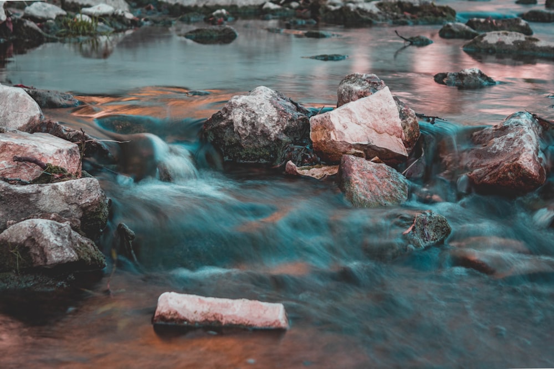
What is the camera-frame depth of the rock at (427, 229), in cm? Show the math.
Opposite edges: (439, 214), (415, 248)
Actual size parallel to the image plane ~ 31.8 cm
Apparent size = sqrt((439 - 415)**2 + (248 - 214)**2) = 42 px
Focal length ~ 530 px
Depth = focal length * actual size / apparent size = 530 * 31.8 / 42 = 401.3 cm
